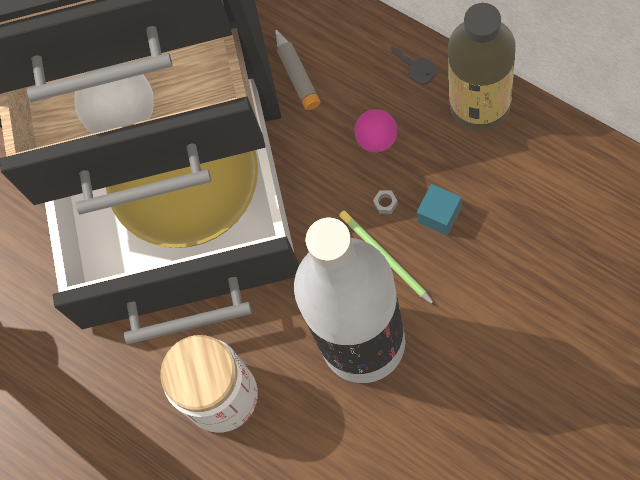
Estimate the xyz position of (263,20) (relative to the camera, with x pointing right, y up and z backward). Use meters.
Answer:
(-0.056, 0.216, -1.222)

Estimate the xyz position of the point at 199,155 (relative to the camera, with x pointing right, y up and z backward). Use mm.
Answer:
(-102, 72, -1050)

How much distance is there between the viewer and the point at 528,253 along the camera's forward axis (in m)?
1.120

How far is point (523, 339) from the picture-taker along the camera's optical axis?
109.7cm

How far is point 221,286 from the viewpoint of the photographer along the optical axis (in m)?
1.104

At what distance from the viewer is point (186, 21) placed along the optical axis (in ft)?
3.145

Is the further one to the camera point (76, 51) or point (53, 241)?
point (53, 241)

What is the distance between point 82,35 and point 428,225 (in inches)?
14.40

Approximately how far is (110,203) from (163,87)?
0.133m

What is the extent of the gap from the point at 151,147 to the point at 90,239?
7.07 inches

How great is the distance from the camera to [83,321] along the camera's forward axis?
1112mm

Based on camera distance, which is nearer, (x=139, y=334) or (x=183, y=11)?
(x=183, y=11)

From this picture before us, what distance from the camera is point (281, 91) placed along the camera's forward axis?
1197 mm

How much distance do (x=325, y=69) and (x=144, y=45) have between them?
263 millimetres

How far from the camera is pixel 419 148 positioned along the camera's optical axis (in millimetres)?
1163

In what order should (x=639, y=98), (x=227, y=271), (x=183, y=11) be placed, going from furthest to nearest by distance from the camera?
1. (x=639, y=98)
2. (x=227, y=271)
3. (x=183, y=11)

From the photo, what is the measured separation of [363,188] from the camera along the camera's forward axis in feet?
3.796
